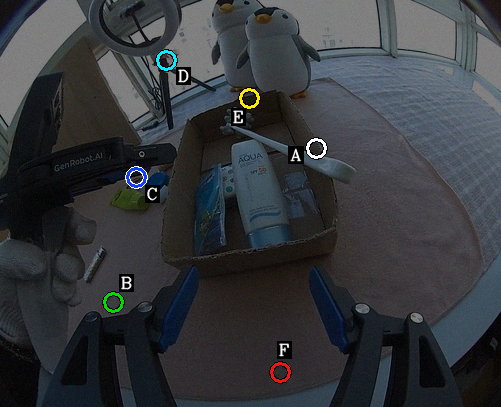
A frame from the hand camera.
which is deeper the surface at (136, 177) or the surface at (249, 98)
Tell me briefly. Farther: the surface at (136, 177)
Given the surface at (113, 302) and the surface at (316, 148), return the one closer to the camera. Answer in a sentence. It's the surface at (316, 148).
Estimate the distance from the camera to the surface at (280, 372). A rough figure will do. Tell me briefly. About 139 mm.
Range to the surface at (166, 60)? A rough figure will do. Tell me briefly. Around 389 mm.
